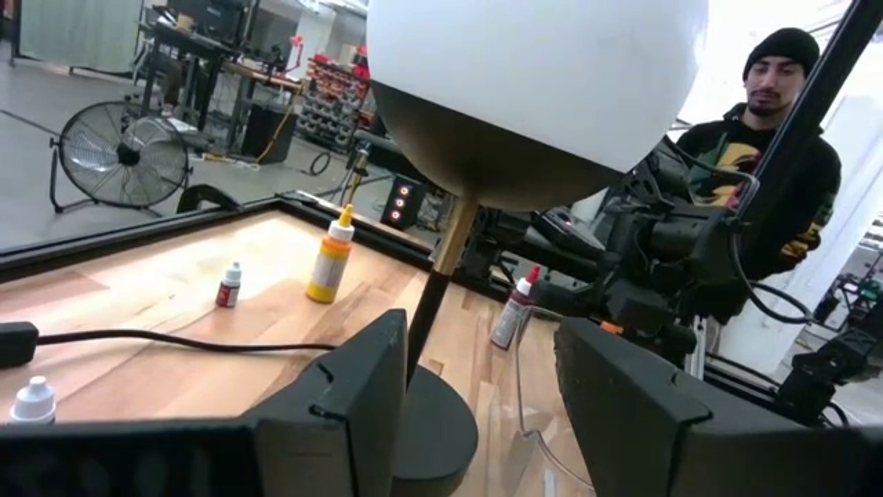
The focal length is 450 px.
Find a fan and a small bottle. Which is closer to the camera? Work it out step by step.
Fan: pixel (120, 149), depth ≈ 204.7 cm
Small bottle: pixel (335, 247), depth ≈ 55.0 cm
Compare the depths: 55.0 < 204.7
Answer: small bottle
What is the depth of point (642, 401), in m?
0.070
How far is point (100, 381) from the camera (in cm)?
33.5
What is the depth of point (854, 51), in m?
0.559
